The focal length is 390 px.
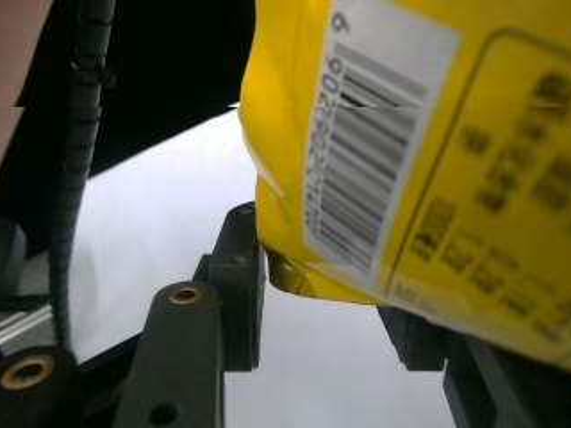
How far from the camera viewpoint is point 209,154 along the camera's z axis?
382mm

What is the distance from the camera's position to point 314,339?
0.745 feet

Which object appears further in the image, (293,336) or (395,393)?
(293,336)

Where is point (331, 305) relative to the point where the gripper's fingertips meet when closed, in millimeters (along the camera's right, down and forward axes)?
(19, 50, 127)

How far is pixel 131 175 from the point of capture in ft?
1.282

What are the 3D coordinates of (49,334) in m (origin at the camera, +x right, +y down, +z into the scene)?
(-0.682, 0.347, 1.112)

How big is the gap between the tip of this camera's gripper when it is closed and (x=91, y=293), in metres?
0.251

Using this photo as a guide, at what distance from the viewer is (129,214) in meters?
0.350

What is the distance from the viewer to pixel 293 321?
0.239 metres

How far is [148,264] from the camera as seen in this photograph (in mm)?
303

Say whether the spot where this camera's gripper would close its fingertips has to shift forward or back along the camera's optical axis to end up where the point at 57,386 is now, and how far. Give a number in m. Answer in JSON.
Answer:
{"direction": "back", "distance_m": 0.057}

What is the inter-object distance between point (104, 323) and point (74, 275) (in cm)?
6.7

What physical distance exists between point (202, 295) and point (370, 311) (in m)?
0.177

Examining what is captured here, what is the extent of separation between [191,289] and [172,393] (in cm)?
2.4

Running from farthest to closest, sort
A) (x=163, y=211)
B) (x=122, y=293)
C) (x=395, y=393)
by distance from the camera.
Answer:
(x=163, y=211) → (x=122, y=293) → (x=395, y=393)

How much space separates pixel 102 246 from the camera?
13.06 inches

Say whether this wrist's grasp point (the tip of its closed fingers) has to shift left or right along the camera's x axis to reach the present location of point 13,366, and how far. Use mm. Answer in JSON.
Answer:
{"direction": "left", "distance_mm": 50}

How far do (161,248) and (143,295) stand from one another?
42 mm

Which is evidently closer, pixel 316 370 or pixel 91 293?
pixel 316 370

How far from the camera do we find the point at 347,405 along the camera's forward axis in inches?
7.80

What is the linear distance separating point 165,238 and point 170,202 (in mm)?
43

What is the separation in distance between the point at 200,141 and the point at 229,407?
26.7 centimetres

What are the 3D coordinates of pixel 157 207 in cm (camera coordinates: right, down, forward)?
(-11.4, -0.6, 34.8)

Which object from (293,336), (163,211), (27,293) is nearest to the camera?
(293,336)

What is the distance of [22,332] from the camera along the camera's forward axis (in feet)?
3.732

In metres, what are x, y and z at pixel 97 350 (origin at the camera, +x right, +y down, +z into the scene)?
(-0.127, 0.092, 0.261)

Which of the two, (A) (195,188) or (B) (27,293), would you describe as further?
(B) (27,293)
